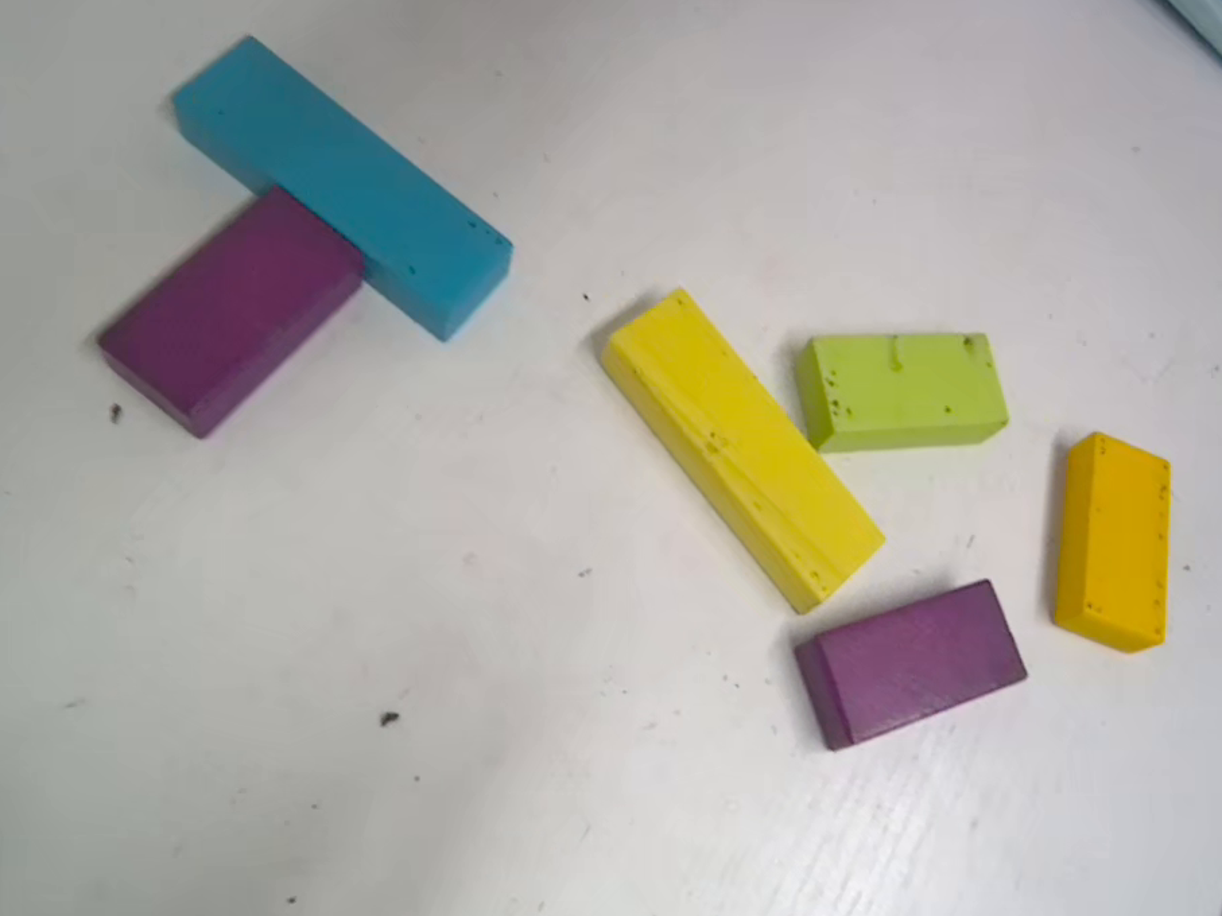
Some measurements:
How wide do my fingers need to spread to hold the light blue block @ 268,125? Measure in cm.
2.7 cm
